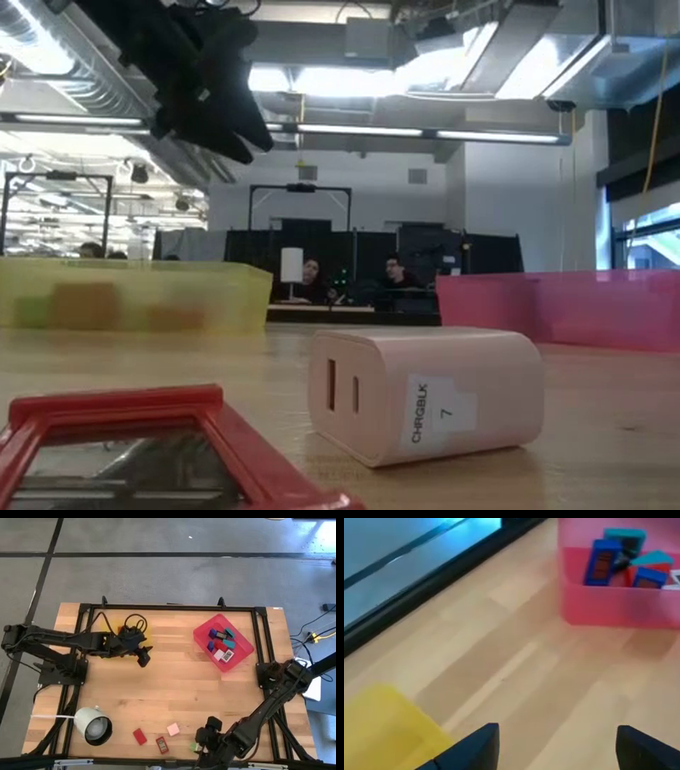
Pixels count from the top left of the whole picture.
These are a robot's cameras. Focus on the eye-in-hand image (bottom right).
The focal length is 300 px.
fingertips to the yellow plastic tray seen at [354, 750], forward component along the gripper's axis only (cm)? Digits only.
13.9
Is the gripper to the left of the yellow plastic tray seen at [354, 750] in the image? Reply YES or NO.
NO
